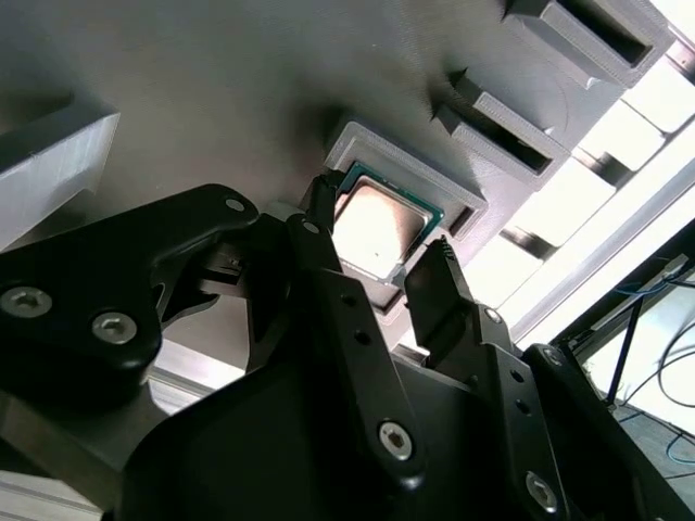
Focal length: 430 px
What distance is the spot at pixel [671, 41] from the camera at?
Around 4.3 inches.
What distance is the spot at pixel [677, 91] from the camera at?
Around 5.8 inches.
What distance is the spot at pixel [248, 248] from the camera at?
Around 4.3 inches.
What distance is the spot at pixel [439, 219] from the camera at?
Around 6.0 inches.
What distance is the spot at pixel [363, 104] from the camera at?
Around 5.7 inches.
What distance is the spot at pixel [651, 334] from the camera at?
Around 45.7 inches.
